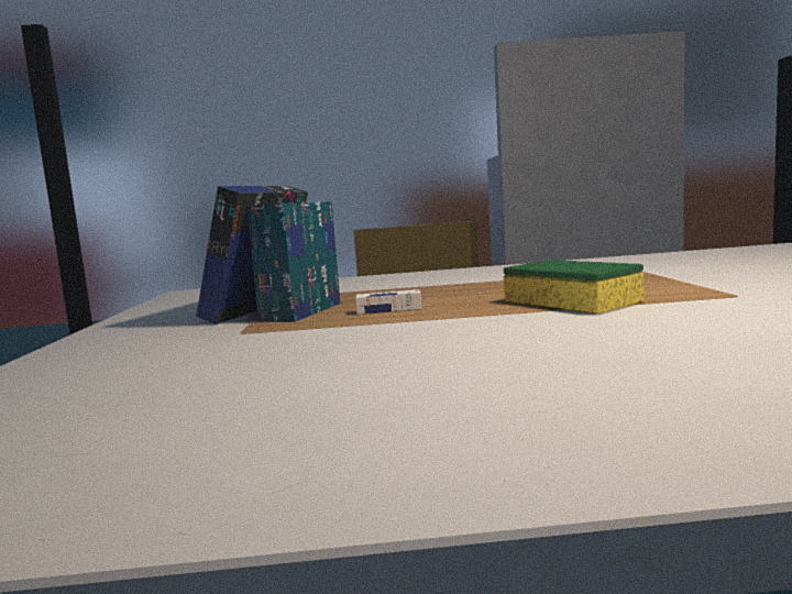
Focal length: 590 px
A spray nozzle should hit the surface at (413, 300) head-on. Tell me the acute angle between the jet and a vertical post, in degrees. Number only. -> 90
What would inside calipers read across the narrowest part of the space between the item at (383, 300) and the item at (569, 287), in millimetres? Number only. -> 76
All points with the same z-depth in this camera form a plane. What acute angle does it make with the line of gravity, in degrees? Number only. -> 9
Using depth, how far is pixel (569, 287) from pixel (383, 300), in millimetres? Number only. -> 162
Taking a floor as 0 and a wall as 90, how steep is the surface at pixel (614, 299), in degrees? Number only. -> 90
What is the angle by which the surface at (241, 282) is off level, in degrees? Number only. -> 71
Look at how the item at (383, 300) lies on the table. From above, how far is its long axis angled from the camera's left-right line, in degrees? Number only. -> 4
